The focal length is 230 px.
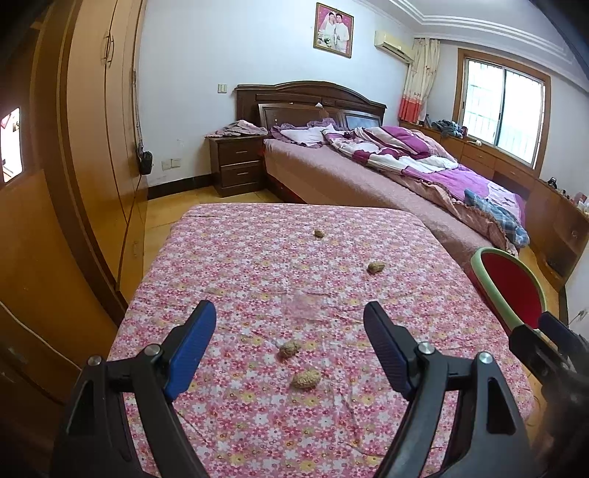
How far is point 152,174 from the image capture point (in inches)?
67.74

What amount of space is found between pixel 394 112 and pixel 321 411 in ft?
12.36

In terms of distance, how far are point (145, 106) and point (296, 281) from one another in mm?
2021

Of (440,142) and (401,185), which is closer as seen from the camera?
(401,185)

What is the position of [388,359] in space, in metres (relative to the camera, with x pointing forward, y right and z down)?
(0.077, 0.039, 0.047)

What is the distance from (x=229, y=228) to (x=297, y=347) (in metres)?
0.28

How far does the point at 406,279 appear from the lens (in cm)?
33.0

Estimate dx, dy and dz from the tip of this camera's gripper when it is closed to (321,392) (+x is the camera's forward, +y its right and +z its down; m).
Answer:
(0.058, 0.030, 0.114)

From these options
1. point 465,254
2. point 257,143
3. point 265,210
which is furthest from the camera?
point 257,143

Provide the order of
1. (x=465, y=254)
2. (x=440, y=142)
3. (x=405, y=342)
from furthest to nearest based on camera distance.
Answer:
(x=440, y=142)
(x=465, y=254)
(x=405, y=342)

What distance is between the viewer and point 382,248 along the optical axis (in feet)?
1.33

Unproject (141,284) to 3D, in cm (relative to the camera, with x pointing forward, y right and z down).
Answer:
(28.6, -22.9, 6.3)

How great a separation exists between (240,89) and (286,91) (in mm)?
485

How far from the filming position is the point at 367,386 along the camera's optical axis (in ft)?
0.63

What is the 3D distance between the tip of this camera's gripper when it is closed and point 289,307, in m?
0.16

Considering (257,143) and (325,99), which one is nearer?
(257,143)

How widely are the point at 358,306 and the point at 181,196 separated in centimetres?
199.9

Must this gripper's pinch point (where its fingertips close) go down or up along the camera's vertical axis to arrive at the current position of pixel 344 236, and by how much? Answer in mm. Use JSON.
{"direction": "up", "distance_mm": 47}

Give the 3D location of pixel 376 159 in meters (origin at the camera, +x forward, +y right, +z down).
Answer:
(1.249, 0.515, -0.510)

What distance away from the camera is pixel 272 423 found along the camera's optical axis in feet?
0.52

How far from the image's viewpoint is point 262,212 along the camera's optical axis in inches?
19.08

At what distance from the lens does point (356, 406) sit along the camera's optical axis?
17.4 centimetres

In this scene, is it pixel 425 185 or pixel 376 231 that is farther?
pixel 425 185

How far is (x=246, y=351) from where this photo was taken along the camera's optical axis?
0.22 metres

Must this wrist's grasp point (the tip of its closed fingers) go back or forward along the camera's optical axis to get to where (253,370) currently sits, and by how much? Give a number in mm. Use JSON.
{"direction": "forward", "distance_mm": 74}

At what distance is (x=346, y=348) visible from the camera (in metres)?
0.23

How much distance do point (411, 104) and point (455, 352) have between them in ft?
12.26
